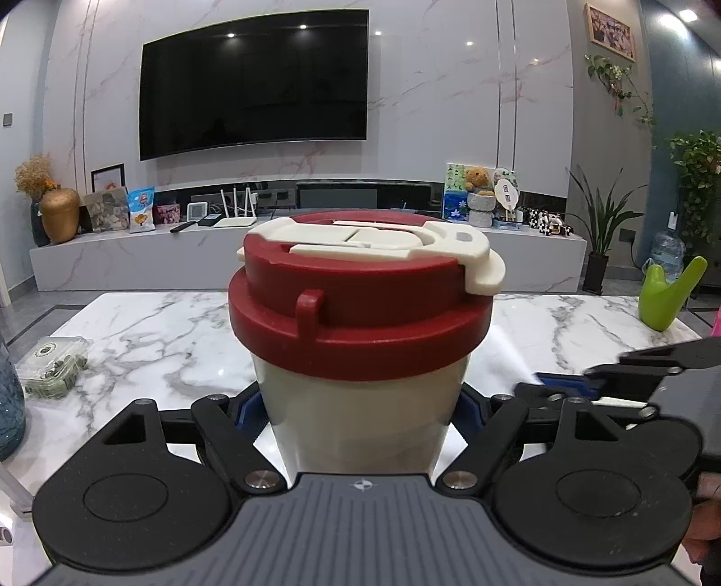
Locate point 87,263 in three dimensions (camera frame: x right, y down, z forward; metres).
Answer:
(-1.627, -0.234, 1.489)

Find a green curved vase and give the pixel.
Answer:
[667, 293]

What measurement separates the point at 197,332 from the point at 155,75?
174.4 centimetres

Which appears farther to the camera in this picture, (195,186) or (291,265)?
(195,186)

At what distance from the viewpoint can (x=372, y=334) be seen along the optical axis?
0.075 metres

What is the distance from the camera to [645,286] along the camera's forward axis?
462mm

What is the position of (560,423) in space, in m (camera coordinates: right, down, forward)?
(0.051, 0.031, 0.073)

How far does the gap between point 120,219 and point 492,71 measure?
2.266 meters

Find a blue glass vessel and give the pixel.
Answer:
[9, 406]

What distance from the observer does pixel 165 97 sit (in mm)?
1305

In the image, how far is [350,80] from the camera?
1341mm

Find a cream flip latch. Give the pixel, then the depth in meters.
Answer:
[483, 264], 0.083 meters

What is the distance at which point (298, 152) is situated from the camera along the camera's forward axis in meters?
1.569

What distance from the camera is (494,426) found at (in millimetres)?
78

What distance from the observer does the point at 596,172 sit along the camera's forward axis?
5.202 ft

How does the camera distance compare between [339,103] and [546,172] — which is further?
[546,172]

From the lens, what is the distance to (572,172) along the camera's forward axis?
5.232ft

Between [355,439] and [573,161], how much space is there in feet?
6.938

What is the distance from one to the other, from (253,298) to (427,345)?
48 mm

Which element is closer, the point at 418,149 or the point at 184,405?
the point at 184,405
